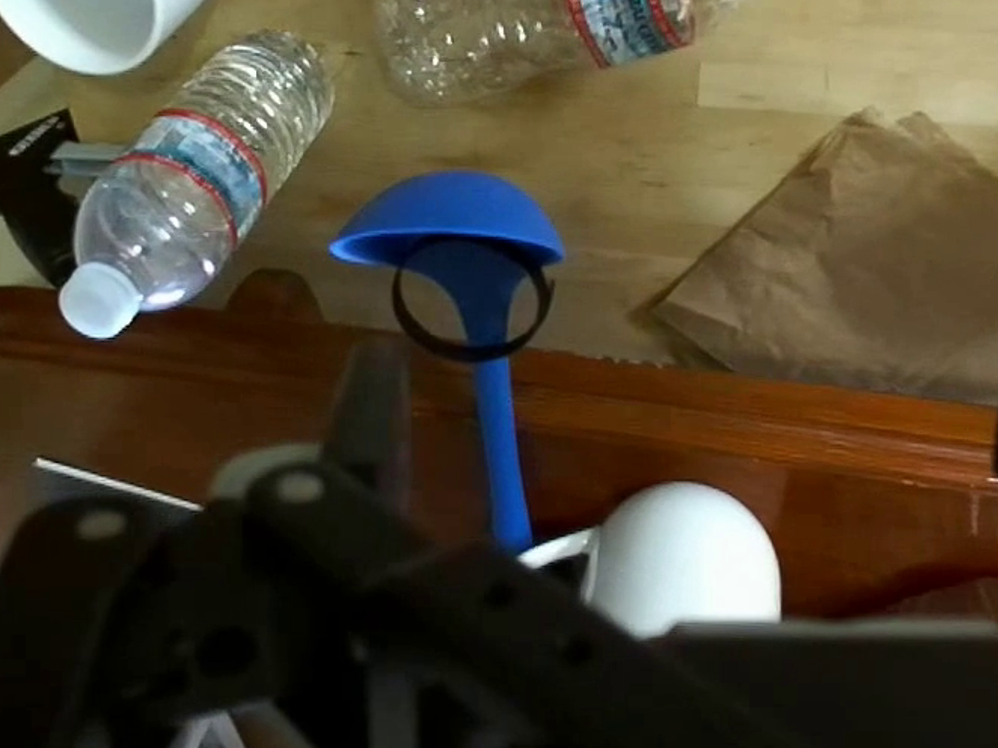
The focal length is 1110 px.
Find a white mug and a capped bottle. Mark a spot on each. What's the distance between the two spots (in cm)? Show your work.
White mug: at (697, 563), depth ≈ 43.0 cm
Capped bottle: at (196, 169), depth ≈ 46.8 cm
Difference in the image plane ≈ 25.8 cm
Depth difference = 46.8 - 43.0 = 3.8 cm
Total distance = √(difference in the image plane² + depth difference²) = √(25.8² + 3.8²) = 26.1 cm
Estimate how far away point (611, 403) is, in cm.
47.5
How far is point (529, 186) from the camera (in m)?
0.591
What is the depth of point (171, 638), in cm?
11.0
